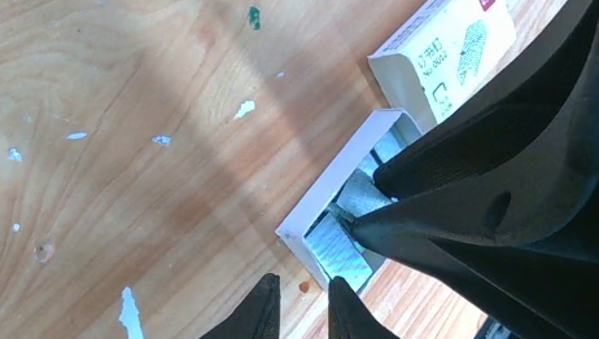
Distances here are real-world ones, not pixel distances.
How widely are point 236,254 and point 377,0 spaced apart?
9.5cm

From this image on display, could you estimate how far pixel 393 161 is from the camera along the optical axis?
0.544ft

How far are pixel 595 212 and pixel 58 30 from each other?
0.116 m

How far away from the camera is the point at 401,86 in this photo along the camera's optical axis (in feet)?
0.598

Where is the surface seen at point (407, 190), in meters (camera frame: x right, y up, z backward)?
(0.032, -0.007, -0.168)

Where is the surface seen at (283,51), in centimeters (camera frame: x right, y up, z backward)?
(-0.5, 3.4, -16.6)

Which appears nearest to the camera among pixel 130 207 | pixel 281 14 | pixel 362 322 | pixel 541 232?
pixel 541 232

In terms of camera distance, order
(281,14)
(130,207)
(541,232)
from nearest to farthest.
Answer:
(541,232) → (130,207) → (281,14)

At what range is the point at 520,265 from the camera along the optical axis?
121 millimetres

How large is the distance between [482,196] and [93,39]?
3.74 inches

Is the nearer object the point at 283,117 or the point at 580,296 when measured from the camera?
the point at 580,296

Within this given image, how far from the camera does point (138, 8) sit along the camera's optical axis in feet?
0.462

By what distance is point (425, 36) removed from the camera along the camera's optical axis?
6.99 inches

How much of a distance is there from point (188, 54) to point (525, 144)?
0.284ft

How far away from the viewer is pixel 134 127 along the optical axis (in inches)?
5.54

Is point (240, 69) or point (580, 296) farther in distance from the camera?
point (240, 69)

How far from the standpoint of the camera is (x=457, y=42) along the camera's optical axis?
7.31 inches

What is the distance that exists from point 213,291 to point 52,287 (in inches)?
1.68

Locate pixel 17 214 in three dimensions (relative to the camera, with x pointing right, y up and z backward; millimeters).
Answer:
(-63, -10, -125)

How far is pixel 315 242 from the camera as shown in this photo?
6.40 inches

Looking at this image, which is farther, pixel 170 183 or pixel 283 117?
pixel 283 117

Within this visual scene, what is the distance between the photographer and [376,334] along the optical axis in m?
0.098

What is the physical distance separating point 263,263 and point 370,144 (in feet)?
0.161
